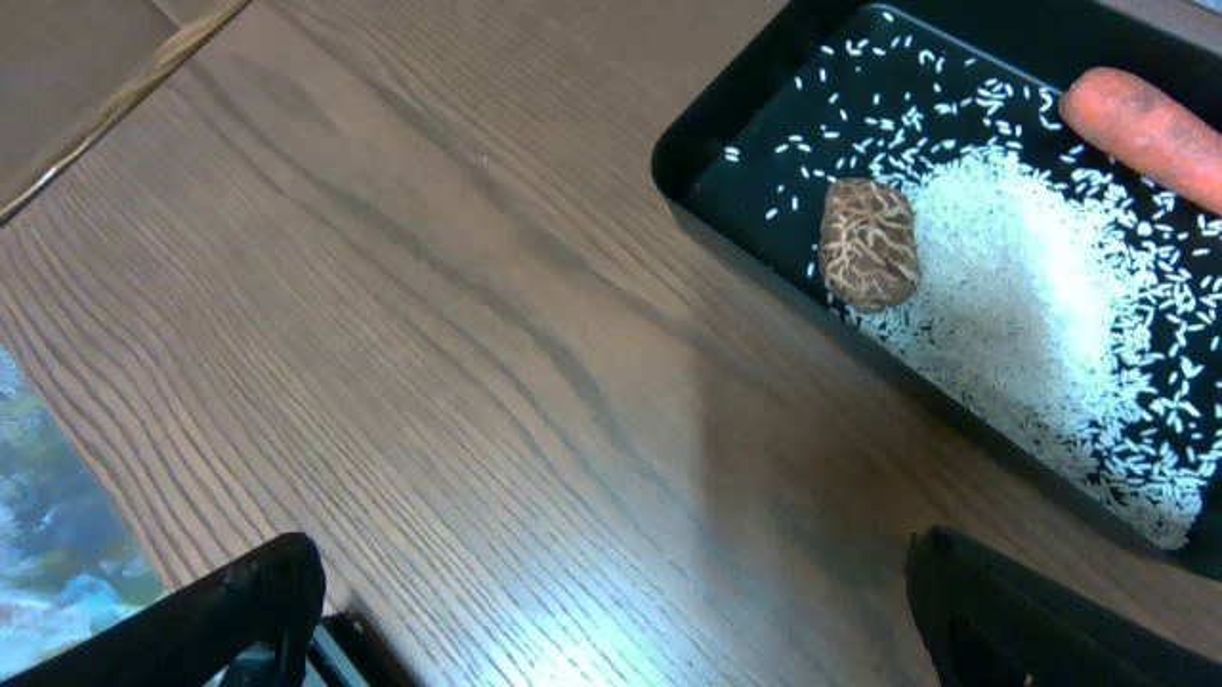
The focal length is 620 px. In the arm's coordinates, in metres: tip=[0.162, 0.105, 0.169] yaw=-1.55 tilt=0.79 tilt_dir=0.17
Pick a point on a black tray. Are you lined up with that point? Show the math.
Black tray: pixel (1041, 39)
Going straight down, the gripper lands at: (673, 555)
Offset right in the picture ≈ 0.177 m
Offset up in the picture ≈ 0.229 m
Picture right, in the arm's axes = (cos(yaw), sin(yaw)) = (cos(-1.55), sin(-1.55)) = (0.021, -1.000)
Picture up, in the arm's axes = (-sin(yaw), cos(yaw)) = (1.000, 0.021)
Move = offset right * picture right + offset up * picture up = 0.177 * (0.021, -1.000) + 0.229 * (1.000, 0.021) = (0.233, -0.172) m
Goal = tip + move = (0.162, 0.105) + (0.233, -0.172) = (0.395, -0.067) m
Distance to move = sqrt(0.233^2 + (-0.172)^2) = 0.290 m
Lined up (within 0.02 m)? 0.290 >= 0.02, so no
